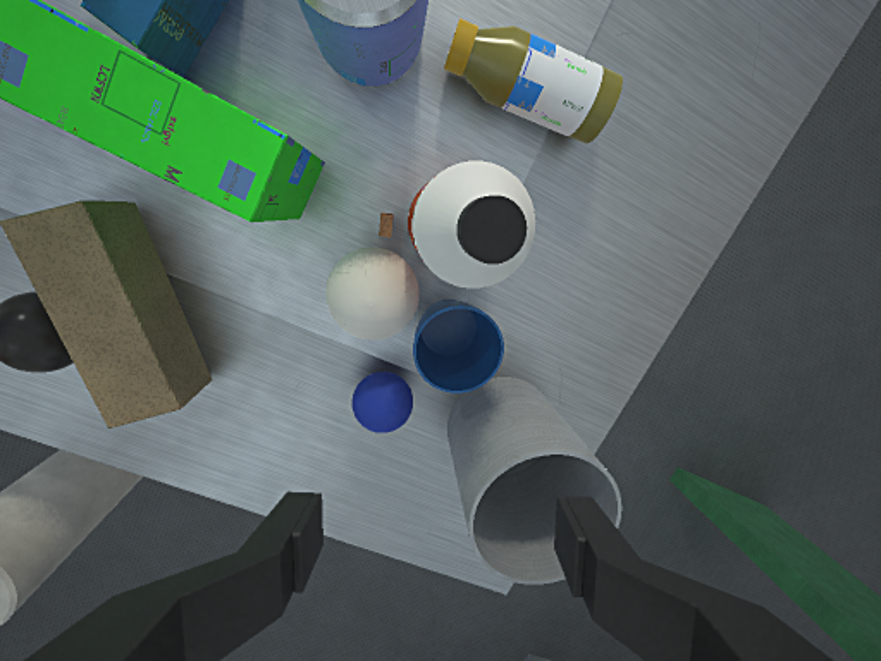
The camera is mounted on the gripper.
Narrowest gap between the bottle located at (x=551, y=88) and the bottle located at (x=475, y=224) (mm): 50
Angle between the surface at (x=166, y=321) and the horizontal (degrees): 90
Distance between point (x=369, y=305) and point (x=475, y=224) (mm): 114
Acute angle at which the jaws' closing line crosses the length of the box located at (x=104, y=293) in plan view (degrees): 75
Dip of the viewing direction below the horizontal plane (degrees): 74
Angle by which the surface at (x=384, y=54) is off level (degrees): 90
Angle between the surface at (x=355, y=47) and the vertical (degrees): 0
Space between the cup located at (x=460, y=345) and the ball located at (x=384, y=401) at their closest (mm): 25
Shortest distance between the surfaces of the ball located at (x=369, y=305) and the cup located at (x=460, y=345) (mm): 6
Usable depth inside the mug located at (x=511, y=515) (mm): 118
